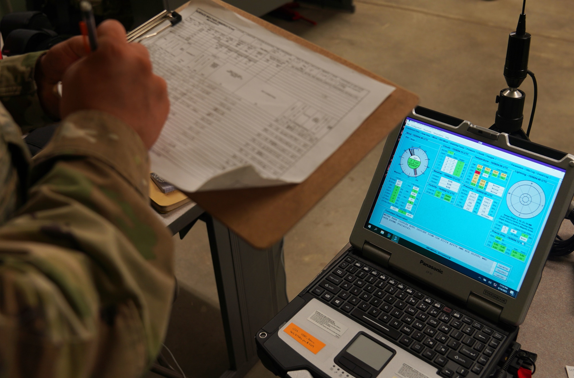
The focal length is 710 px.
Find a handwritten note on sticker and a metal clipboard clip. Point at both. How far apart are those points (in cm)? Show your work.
Handwritten note on sticker: pixel (304, 338), depth ≈ 97.9 cm
Metal clipboard clip: pixel (152, 24), depth ≈ 93.3 cm
Offset across the image ≈ 46.8 cm
Depth offset = 97.9 - 93.3 = 4.6 cm
Distance = √(offset across the image² + depth offset²) = √(46.8² + 4.6²) = 47.0 cm
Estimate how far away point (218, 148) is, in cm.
79.7
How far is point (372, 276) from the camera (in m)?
1.048
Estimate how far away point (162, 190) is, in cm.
122.7
